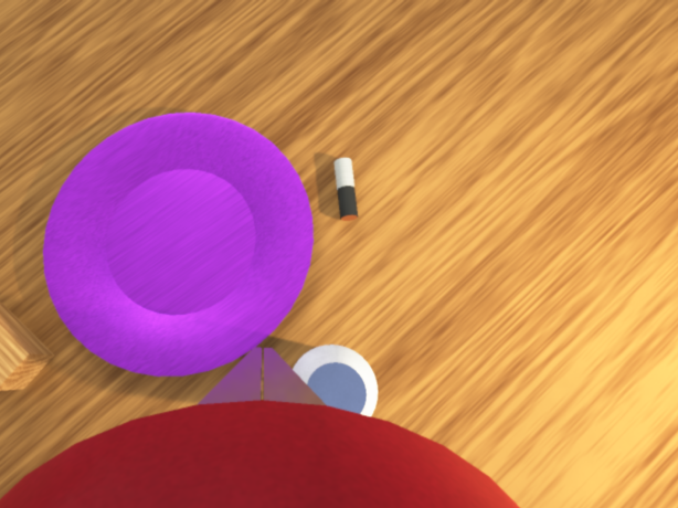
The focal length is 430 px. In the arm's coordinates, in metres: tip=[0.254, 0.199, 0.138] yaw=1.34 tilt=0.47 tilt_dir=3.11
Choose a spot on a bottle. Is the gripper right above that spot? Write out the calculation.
Bottle: at (339, 378)
Going straight down, the gripper lands at: (287, 365)
Gap right in the image ≈ 0.031 m
Gap up in the image ≈ -0.006 m
Image right, in the arm's axes = (cos(yaw), sin(yaw)) = (cos(1.34), sin(1.34)) = (0.229, 0.973)
Image up, in the arm's axes = (-sin(yaw), cos(yaw)) = (-0.973, 0.229)
Move = gap right × image right + gap up × image up = 0.031 × (0.229, 0.973) + (-0.006) × (-0.973, 0.229) = (0.013, 0.029) m
Goal = tip + move = (0.254, 0.199) + (0.013, 0.029) = (0.267, 0.228) m
Distance to move = √(0.013² + 0.029²) = 0.032 m
Lined up (within 0.02 m)? 0.032 ≥ 0.02, so no
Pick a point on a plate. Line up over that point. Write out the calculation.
Plate: at (178, 244)
Going straight down, the gripper lands at: (287, 365)
Gap right in the image ≈ -0.090 m
Gap up in the image ≈ 0.097 m
Image right, in the arm's axes = (cos(yaw), sin(yaw)) = (cos(1.34), sin(1.34)) = (0.229, 0.973)
Image up, in the arm's axes = (-sin(yaw), cos(yaw)) = (-0.973, 0.229)
Move = gap right × image right + gap up × image up = -0.090 × (0.229, 0.973) + 0.097 × (-0.973, 0.229) = (-0.115, -0.065) m
Goal = tip + move = (0.254, 0.199) + (-0.115, -0.065) = (0.139, 0.134) m
Distance to move = √((-0.115)² + (-0.065)²) = 0.132 m
Lined up already (within 0.02 m)? 0.132 ≥ 0.02, so no
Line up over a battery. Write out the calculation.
Battery: at (346, 189)
Going straight down, the gripper lands at: (287, 365)
Gap right in the image ≈ 0.048 m
Gap up in the image ≈ 0.138 m
Image right, in the arm's axes = (cos(yaw), sin(yaw)) = (cos(1.34), sin(1.34)) = (0.229, 0.973)
Image up, in the arm's axes = (-sin(yaw), cos(yaw)) = (-0.973, 0.229)
Move = gap right × image right + gap up × image up = 0.048 × (0.229, 0.973) + 0.138 × (-0.973, 0.229) = (-0.123, 0.078) m
Goal = tip + move = (0.254, 0.199) + (-0.123, 0.078) = (0.131, 0.277) m
Distance to move = √((-0.123)² + 0.078²) = 0.146 m
Lined up already (within 0.02 m)? 0.146 ≥ 0.02, so no
